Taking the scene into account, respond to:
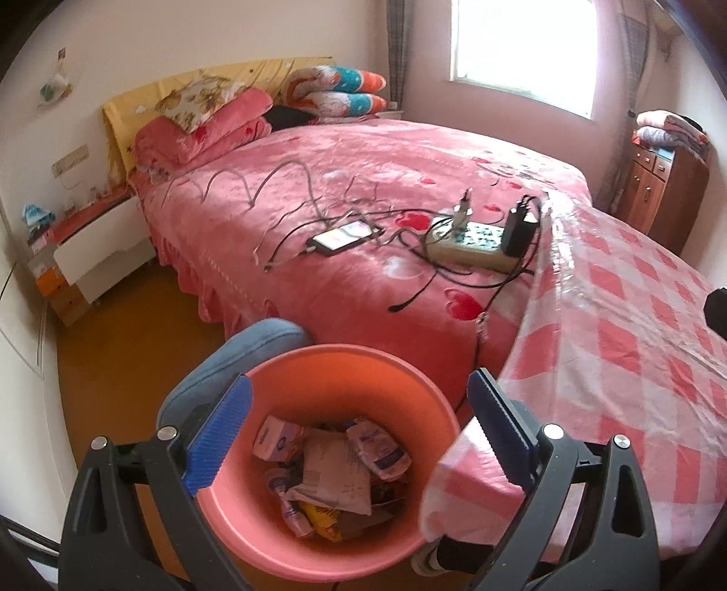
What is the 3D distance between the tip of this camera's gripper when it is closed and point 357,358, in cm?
13.4

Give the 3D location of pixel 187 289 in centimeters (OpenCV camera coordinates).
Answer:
(-56.1, -2.4, 78.8)

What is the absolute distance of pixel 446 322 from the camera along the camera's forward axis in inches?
12.26

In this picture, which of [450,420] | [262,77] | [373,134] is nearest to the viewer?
[450,420]

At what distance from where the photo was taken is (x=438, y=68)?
6.552 ft

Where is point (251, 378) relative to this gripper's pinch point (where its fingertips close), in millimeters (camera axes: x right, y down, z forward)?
(-100, 40, 107)

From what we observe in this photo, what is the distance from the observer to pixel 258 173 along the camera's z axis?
0.83 meters

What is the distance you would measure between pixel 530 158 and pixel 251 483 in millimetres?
1584

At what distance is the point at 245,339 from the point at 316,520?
22.8 centimetres

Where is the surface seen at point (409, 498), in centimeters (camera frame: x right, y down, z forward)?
(6.4, 25.7, 28.5)

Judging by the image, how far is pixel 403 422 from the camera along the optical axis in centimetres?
28.4

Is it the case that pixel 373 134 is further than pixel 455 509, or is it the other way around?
pixel 373 134

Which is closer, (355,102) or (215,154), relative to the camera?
(215,154)

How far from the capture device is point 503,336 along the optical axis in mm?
289

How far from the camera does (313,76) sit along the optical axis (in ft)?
4.53

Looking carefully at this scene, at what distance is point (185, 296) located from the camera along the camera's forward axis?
3.504ft

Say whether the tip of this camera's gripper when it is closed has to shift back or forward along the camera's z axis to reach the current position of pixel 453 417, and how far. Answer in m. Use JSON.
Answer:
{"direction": "forward", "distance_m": 0.077}

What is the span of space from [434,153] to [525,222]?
69.6cm

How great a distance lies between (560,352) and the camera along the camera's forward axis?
0.17m

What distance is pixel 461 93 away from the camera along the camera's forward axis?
2047 mm

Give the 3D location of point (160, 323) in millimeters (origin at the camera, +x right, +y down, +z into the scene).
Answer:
(-839, 111, 955)

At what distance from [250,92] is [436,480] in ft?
5.29

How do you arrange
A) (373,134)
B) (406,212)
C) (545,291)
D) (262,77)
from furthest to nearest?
1. (262,77)
2. (373,134)
3. (406,212)
4. (545,291)

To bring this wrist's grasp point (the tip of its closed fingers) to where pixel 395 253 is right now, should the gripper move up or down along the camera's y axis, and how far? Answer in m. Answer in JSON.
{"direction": "up", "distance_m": 0.103}

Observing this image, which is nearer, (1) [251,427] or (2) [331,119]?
(1) [251,427]

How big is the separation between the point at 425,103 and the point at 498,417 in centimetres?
308.9

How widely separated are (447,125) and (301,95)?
5.084 feet
